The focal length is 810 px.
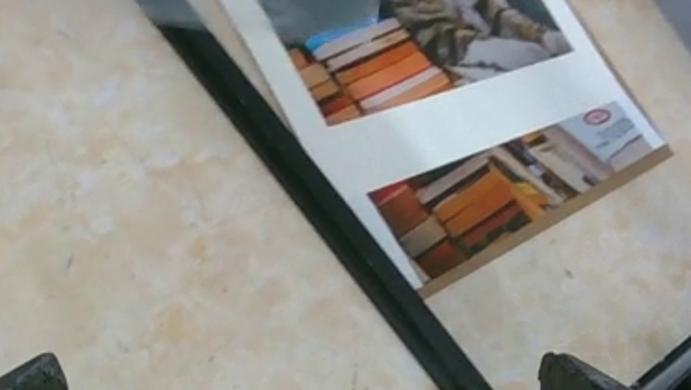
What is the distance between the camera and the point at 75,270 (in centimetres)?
41.0

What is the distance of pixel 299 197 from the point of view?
48.8 centimetres

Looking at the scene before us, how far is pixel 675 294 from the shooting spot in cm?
59.9

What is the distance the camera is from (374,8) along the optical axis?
591mm

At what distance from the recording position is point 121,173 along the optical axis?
44.7cm

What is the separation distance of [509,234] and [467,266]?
4.7 cm

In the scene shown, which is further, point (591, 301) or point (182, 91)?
point (591, 301)

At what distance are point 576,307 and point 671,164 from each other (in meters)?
0.18

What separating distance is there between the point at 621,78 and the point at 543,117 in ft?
0.35

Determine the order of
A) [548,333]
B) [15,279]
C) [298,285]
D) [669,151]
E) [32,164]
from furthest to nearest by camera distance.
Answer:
[669,151] > [548,333] > [298,285] > [32,164] > [15,279]

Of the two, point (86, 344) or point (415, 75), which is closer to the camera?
point (86, 344)

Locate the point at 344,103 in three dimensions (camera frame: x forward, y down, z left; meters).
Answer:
(0.540, -0.060, 0.002)

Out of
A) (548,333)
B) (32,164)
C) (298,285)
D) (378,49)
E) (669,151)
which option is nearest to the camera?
(32,164)

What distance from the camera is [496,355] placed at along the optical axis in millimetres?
505

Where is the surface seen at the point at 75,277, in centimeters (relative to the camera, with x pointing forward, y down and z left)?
(40.8, 4.3, 14.1)

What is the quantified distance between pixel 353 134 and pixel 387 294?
4.42 inches

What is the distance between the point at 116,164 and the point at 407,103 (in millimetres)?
212

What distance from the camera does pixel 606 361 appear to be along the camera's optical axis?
542mm

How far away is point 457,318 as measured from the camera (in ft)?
1.65

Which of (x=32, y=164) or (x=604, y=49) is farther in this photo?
(x=604, y=49)

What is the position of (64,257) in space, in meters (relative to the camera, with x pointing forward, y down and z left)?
(0.411, 0.033, 0.147)

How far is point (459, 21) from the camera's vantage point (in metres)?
0.62

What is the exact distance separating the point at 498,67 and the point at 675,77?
194 millimetres
